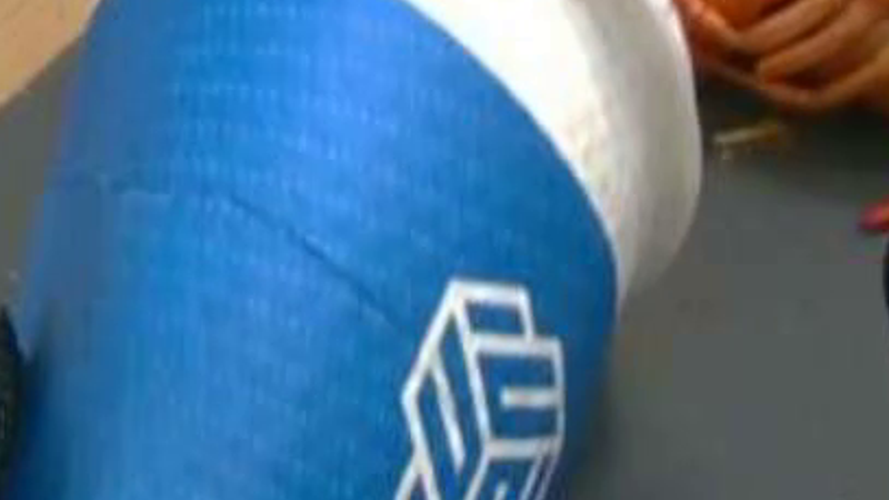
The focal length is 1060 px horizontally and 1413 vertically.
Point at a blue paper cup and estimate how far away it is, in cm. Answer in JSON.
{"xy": [376, 164], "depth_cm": 10.5}
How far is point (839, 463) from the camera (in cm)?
15.0
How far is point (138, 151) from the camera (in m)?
0.110
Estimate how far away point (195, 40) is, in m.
0.111
